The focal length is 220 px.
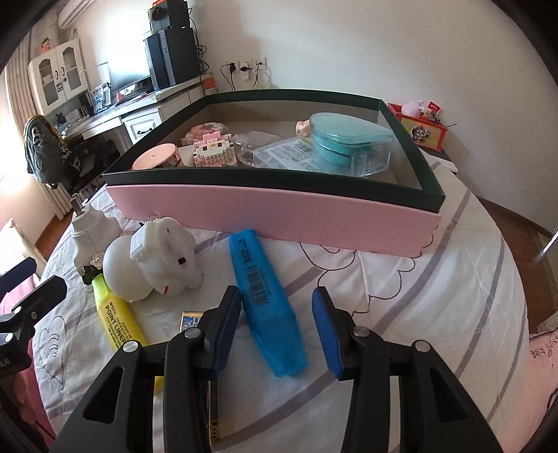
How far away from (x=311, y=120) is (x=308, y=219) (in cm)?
8.0

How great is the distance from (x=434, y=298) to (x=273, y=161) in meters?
0.160

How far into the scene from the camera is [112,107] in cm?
107.6

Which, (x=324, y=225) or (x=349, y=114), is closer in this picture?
(x=324, y=225)

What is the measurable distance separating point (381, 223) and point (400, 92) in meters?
1.300

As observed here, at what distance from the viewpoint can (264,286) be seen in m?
0.118

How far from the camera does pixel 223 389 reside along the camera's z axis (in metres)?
0.094

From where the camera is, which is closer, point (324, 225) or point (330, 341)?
point (330, 341)

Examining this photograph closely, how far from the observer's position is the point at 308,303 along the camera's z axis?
0.126m

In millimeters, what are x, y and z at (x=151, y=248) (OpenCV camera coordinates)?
(-65, 5, 100)

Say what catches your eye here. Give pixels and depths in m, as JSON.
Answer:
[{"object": "teal round case", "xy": [342, 139], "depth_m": 0.121}, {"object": "black barcode", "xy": [262, 292], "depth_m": 0.115}]

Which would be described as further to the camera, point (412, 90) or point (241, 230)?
point (412, 90)

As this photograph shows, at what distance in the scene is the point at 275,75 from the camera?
100.1cm

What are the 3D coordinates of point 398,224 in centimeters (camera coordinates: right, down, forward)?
(7.8, -0.9, 11.9)

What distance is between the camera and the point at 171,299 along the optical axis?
0.130m

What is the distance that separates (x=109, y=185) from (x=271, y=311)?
187 mm

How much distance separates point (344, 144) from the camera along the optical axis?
12.2 centimetres

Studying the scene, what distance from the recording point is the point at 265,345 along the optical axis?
97mm
